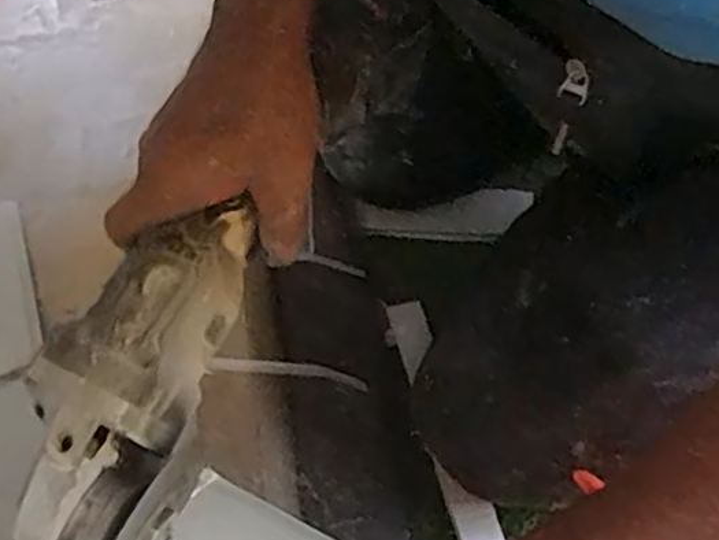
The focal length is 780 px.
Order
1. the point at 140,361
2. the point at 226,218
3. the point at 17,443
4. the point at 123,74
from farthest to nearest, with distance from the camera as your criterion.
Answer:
the point at 123,74 > the point at 17,443 > the point at 226,218 > the point at 140,361

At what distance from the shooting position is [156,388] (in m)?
0.359

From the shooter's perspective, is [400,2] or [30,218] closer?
[400,2]

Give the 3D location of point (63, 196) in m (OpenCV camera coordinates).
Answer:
(-0.243, -0.063, 0.653)

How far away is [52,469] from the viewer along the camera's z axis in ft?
1.150

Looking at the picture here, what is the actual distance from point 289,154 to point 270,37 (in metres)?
0.057

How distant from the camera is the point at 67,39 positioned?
0.771 meters

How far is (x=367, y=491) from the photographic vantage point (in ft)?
1.778

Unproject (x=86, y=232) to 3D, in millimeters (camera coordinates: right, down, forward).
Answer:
(-214, -32, 627)

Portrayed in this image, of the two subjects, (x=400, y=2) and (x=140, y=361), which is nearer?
(x=140, y=361)

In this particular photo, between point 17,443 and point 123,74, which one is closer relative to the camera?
point 17,443

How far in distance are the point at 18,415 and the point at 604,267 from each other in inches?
15.11

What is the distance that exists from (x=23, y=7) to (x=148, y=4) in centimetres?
13.0

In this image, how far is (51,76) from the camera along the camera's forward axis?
74.3 centimetres

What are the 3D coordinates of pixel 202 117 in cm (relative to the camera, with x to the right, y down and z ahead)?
(-7.6, -7.5, 37.7)

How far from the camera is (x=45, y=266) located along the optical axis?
607 mm

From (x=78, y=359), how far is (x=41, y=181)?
35.5 cm

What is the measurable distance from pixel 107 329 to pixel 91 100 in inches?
16.53

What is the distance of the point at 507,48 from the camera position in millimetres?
420

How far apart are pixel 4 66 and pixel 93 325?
0.505 metres

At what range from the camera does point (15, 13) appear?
2.640 ft

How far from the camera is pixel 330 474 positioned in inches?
21.04

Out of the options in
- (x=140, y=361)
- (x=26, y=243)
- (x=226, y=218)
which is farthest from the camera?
(x=26, y=243)
